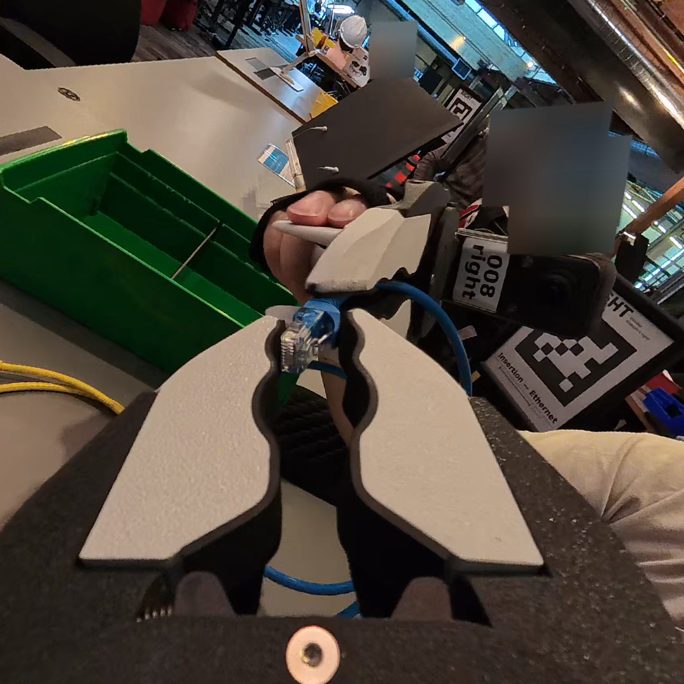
**the depth at the point at (576, 461) (centimetres)? Reply in plain English.**
Approximately 44 cm.

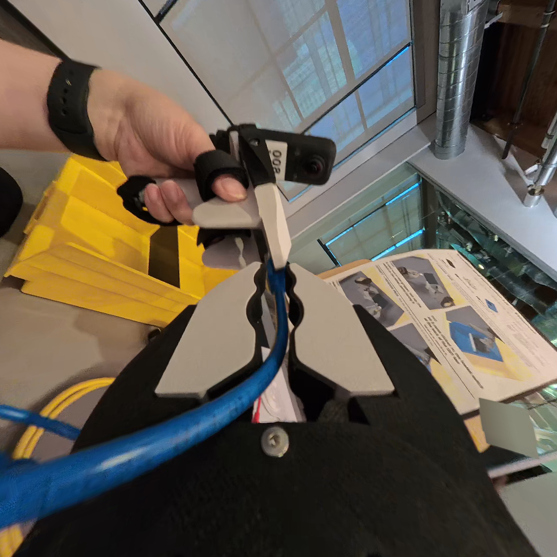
**the depth at the point at (306, 221) (centimetres)? Reply in plain English.**
Approximately 356 cm.

